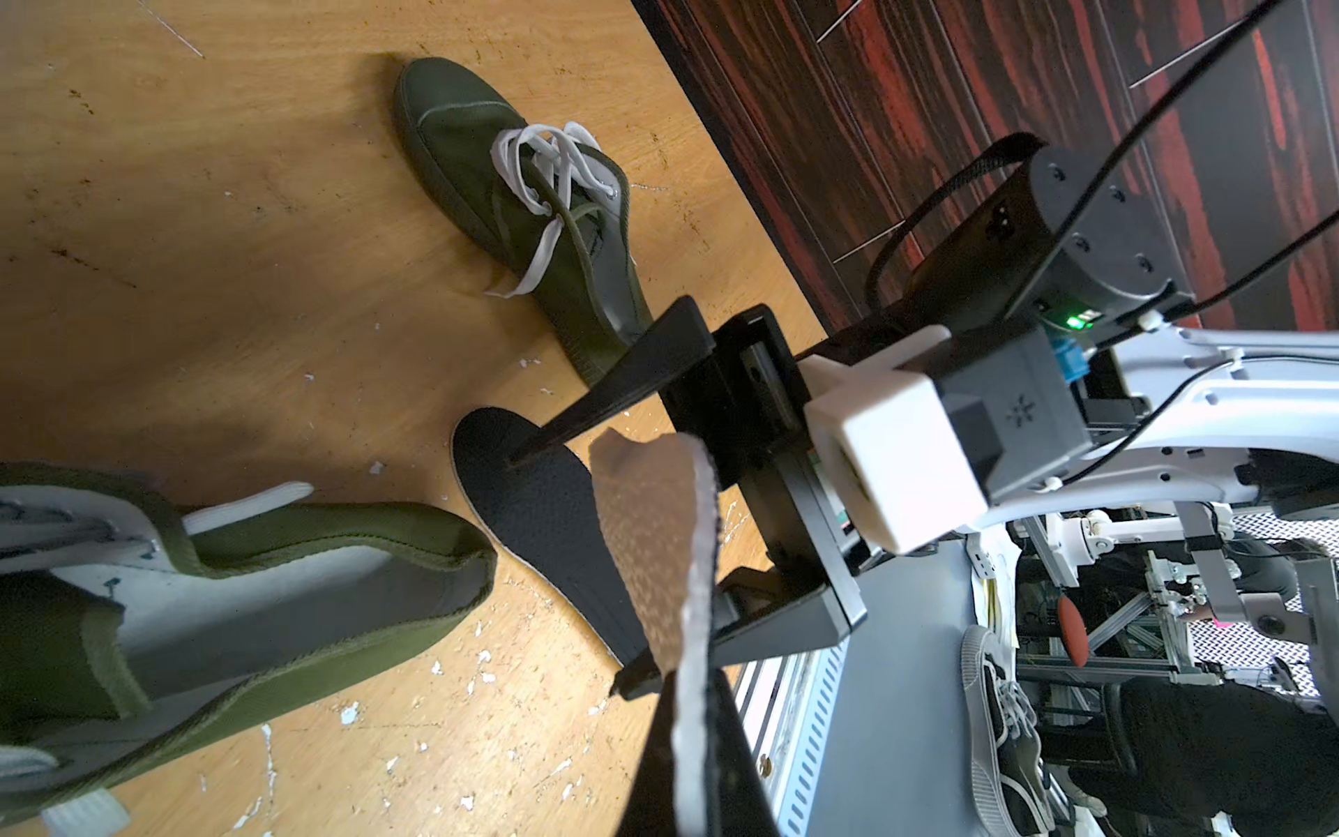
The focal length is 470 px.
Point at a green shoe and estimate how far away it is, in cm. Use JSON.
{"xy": [527, 187], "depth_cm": 29.1}
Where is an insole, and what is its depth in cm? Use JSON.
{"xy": [532, 503], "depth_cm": 32.2}
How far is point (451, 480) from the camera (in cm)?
29.7
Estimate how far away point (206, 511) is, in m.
0.168
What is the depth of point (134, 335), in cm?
21.7
